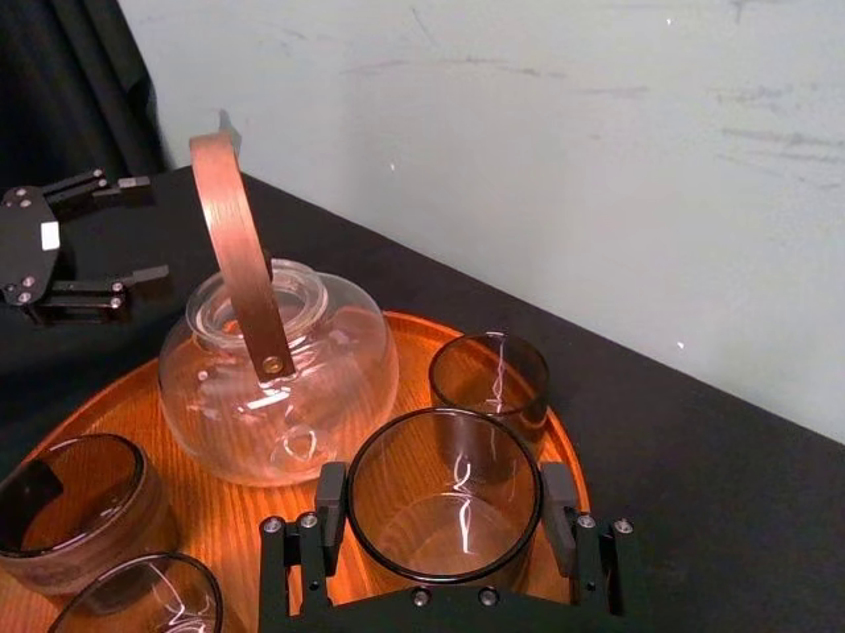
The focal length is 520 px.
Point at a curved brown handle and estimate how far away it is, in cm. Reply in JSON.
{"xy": [227, 211], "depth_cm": 21.7}
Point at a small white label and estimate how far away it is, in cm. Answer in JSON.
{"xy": [50, 243], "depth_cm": 28.8}
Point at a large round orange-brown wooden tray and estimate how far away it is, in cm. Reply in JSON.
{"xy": [218, 513], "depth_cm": 29.4}
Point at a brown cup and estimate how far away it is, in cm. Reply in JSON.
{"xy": [83, 508], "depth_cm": 28.4}
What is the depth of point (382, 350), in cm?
30.9
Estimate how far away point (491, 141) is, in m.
0.40
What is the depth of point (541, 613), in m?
0.12
